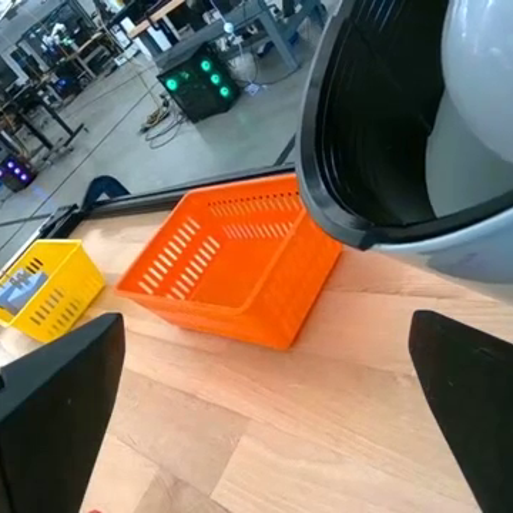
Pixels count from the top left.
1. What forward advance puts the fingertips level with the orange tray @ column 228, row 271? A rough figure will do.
25cm
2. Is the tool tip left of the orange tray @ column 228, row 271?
no
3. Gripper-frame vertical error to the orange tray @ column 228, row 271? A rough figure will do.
9cm down
